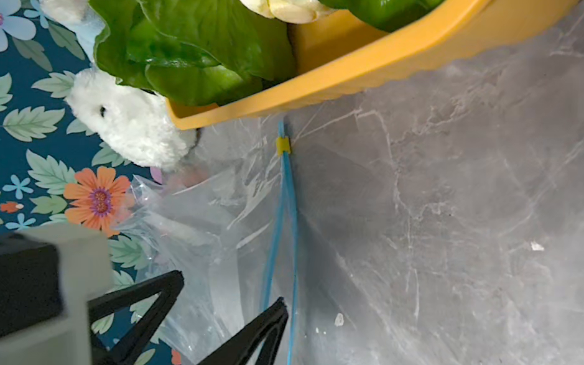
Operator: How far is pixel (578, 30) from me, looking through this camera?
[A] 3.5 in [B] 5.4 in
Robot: B
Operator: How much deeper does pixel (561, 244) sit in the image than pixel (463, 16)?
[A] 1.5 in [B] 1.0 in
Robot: A
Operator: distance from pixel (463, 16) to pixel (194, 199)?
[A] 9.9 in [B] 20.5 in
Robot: B
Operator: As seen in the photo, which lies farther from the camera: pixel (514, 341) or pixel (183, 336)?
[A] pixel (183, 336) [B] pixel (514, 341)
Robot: A
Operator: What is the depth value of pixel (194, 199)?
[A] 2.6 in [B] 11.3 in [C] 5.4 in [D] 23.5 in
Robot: D
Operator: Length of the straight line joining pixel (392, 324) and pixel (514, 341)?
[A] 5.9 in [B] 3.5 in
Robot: B
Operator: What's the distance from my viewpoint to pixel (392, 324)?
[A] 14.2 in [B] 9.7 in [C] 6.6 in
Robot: B
